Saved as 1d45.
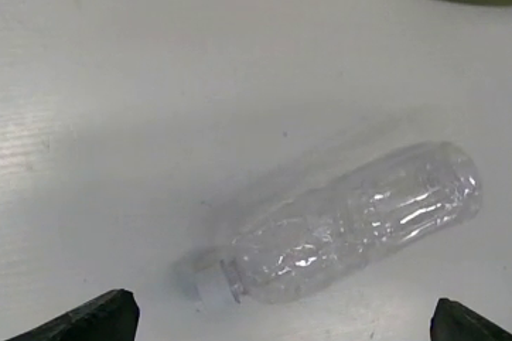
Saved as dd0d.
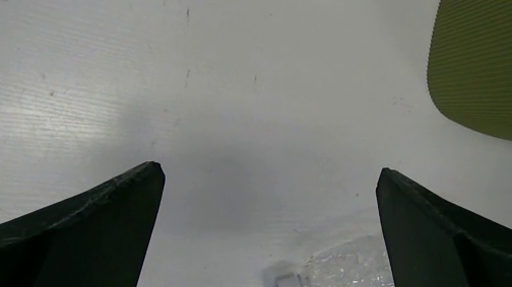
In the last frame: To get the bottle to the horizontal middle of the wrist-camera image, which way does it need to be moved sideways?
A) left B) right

A

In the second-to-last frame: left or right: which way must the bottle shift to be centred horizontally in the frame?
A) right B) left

B

